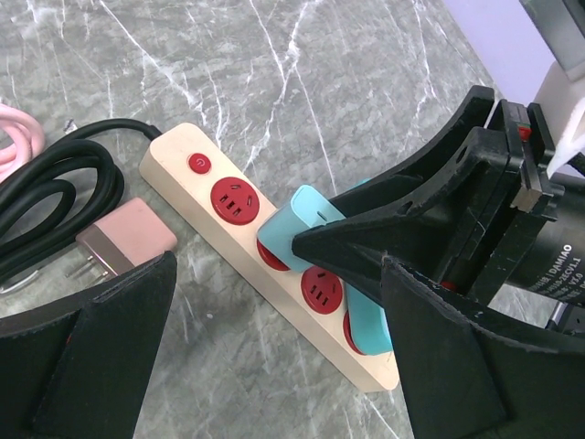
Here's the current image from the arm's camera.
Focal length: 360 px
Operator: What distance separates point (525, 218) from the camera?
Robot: It's roughly 12.9 centimeters from the lens.
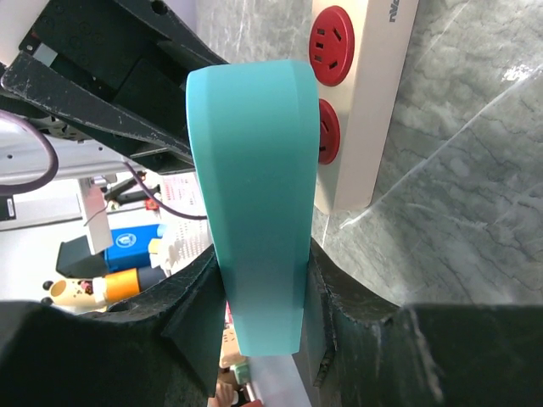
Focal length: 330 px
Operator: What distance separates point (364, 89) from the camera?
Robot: It's roughly 16.1 centimeters from the lens.
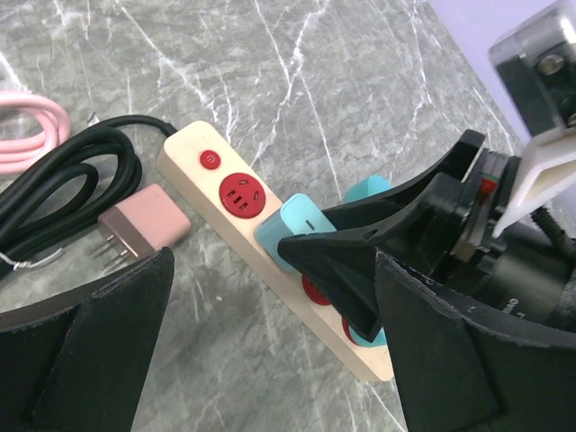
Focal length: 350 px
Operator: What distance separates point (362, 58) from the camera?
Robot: It's roughly 45.0 centimeters from the lens.
